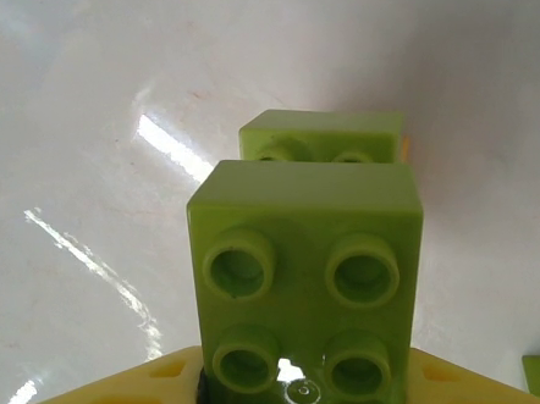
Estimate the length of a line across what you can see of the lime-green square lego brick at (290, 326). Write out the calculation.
Actual size ≈ 3.1 cm
Opposite edges: (201, 325), (410, 328)
Size in the image = sqrt((410 - 201)^2 + (328 - 325)^2) = 209 px
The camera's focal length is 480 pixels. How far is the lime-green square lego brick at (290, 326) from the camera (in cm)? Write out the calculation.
Distance = focal length * actual size / size in the image = 480 * 3.1 / 209 = 7.1 cm
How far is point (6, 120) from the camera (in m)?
0.183
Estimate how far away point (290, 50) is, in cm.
14.4
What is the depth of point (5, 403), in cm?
26.0
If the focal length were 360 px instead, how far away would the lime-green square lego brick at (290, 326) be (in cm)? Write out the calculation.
Distance = focal length * actual size / size in the image = 360 * 3.1 / 209 = 5.3 cm
